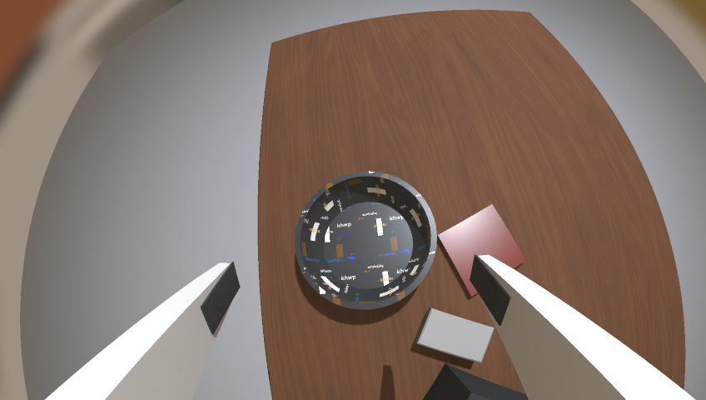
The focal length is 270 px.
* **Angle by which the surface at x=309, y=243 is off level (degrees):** 65
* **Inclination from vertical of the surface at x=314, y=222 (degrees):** 25
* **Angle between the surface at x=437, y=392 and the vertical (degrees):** 0
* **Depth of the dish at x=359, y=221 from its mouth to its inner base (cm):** 3
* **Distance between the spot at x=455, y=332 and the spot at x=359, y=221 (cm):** 13
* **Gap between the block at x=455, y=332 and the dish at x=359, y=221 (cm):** 2
